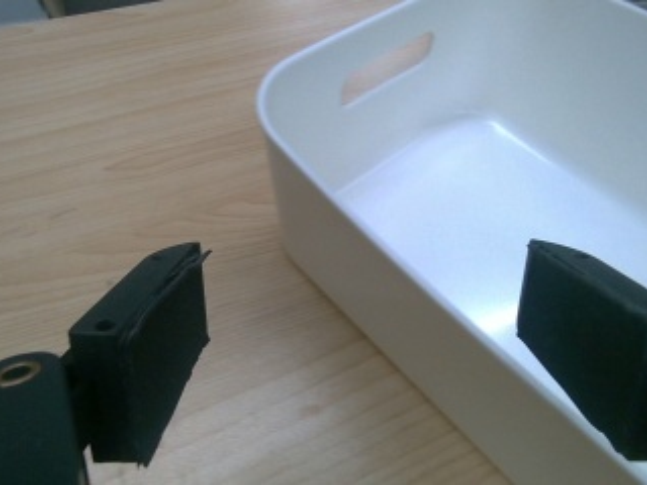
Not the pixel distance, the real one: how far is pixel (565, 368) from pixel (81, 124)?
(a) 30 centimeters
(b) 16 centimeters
(a)
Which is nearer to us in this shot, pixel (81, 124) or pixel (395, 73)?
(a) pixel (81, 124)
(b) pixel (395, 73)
(a)
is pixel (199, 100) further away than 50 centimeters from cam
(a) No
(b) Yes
(a)
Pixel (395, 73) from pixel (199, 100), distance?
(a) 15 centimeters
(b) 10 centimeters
(a)
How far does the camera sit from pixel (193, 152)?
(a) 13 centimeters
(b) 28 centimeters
(b)
